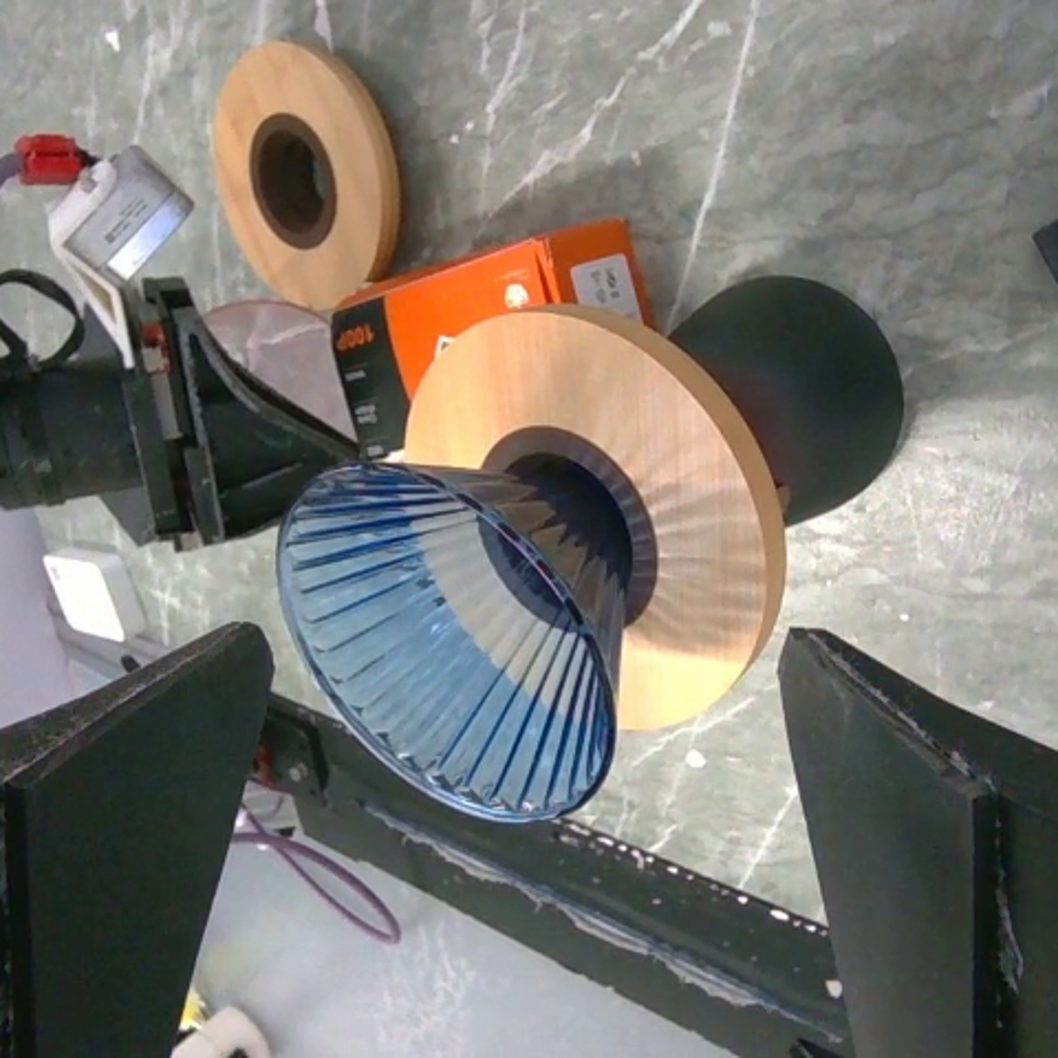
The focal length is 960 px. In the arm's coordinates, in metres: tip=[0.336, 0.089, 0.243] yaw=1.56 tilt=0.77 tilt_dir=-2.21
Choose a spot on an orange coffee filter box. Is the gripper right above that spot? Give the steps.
Orange coffee filter box: at (397, 320)
Going straight down, the gripper lands at: (983, 339)
Offset right in the picture ≈ -0.216 m
Offset up in the picture ≈ -0.014 m
Picture right, in the arm's axes = (cos(yaw), sin(yaw)) = (cos(1.56), sin(1.56)) = (0.011, 1.000)
Picture up, in the arm's axes = (-sin(yaw), cos(yaw)) = (-1.000, 0.011)
Move = offset right * picture right + offset up * picture up = -0.216 * (0.011, 1.000) + (-0.014) * (-1.000, 0.011) = (0.012, -0.216) m
Target = tip + move = (0.336, 0.089) + (0.012, -0.216) = (0.348, -0.127) m
Distance to move = sqrt(0.012^2 + (-0.216)^2) = 0.216 m
Lined up (within 0.02 m)? 0.216 >= 0.02, so no
